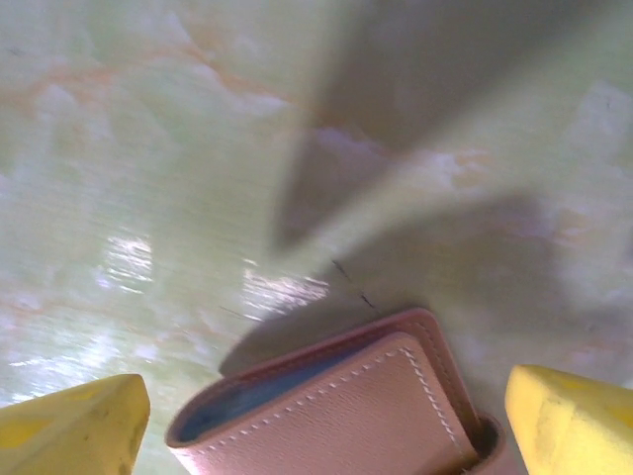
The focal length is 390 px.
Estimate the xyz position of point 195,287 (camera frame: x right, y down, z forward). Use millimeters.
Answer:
(-34, 13, 104)

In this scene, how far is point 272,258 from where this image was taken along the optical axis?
101 millimetres

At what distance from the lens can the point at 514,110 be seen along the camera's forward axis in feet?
0.285

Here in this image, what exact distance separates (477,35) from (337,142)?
1.47 inches

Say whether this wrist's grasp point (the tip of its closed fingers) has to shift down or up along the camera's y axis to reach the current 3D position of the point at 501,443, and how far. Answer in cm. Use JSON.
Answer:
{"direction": "down", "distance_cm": 2.2}

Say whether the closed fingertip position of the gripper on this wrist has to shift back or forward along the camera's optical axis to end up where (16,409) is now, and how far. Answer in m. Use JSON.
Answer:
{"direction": "back", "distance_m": 0.020}

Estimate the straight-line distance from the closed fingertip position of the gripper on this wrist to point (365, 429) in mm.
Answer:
16

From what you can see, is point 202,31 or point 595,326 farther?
point 595,326

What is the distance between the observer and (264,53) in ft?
0.276

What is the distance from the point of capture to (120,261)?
0.102 m

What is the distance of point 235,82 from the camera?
86mm

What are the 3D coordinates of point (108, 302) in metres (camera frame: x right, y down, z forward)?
(-0.059, 0.018, 0.107)

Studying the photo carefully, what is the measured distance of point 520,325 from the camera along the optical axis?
0.348 ft

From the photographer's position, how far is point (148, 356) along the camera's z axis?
11.3 cm

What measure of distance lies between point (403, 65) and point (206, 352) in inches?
3.62

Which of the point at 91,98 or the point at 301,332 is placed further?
the point at 301,332

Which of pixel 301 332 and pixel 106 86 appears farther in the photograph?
pixel 301 332

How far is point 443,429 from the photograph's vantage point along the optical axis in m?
0.100

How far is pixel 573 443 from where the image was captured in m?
0.071

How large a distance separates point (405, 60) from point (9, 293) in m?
0.121

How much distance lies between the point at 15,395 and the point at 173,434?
0.061 metres

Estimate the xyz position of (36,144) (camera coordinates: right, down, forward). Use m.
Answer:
(-0.069, -0.023, 0.092)

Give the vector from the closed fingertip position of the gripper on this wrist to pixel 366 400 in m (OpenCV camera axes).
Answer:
(0.010, 0.004, 0.002)

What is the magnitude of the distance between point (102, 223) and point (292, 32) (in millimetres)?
66

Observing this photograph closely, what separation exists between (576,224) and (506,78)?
0.041 m
